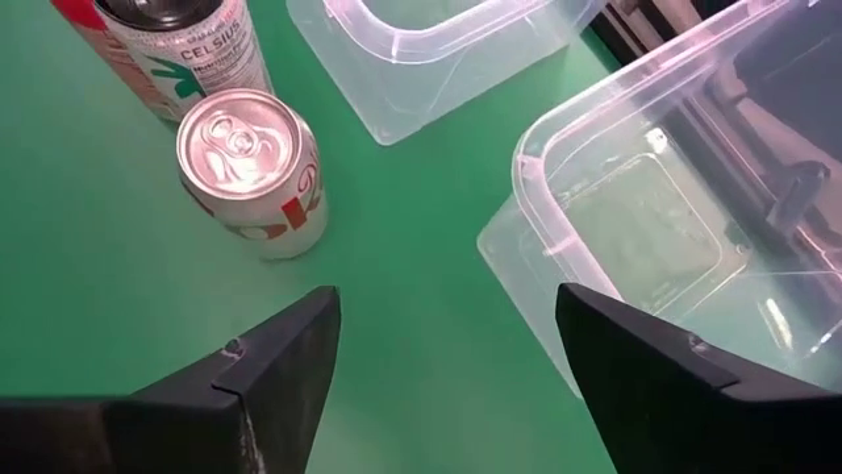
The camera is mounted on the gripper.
Would nudging the camera rightward bring the soda can near (x=188, y=38) closer to the middle of the view?
=> No.
Between the soda can near (x=188, y=38) and the image centre, which has the smaller pixel x-coordinate, the object or the centre?
=> The object.
In normalised coordinates running from -1 at the right edge to +1 at the left edge, is the silver-and-red can near (x=246, y=142)'s horizontal coordinate positive or negative?
=> Positive.
